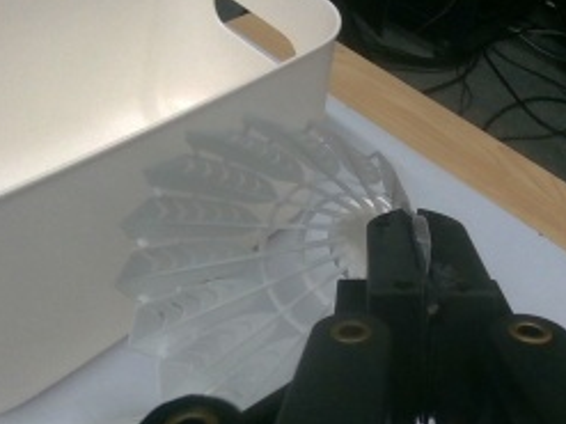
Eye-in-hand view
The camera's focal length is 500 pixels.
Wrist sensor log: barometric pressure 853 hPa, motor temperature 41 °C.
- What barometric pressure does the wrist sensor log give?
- The log gives a barometric pressure of 853 hPa.
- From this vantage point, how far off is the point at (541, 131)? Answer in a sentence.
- In this image, the depth of the point at (541, 131) is roughly 1405 mm.
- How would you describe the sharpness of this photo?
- The photo is somewhat soft and grainy, with little fine detail.
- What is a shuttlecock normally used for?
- It is hit back and forth over a net with rackets in badminton.
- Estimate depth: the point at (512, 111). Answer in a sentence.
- The camera sees the point at (512, 111) at a depth of 1465 mm.
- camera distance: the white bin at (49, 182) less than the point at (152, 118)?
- yep
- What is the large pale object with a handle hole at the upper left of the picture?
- A white plastic bin
